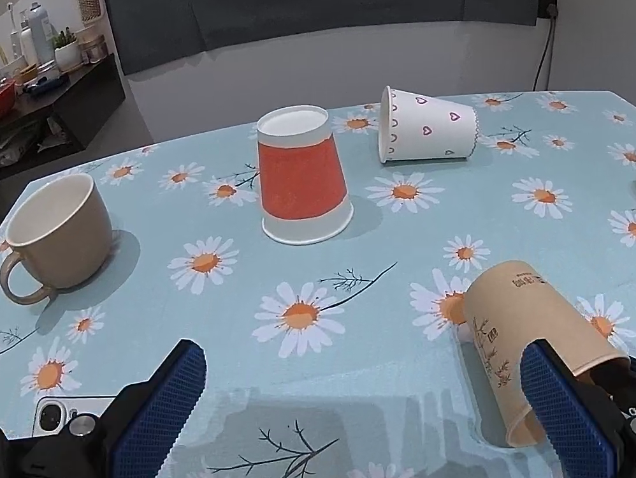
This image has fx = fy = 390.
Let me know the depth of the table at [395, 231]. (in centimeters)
Roughly 31.4 centimeters.
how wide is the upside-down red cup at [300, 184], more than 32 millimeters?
Yep.
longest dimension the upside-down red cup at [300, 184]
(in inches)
Roughly 4.2 inches.
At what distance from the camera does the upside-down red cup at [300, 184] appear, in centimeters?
Roughly 28.0 centimeters.
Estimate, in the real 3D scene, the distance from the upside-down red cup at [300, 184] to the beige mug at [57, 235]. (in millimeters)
Roughly 196 millimeters.
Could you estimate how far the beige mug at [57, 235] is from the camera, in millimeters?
Roughly 234 millimeters.
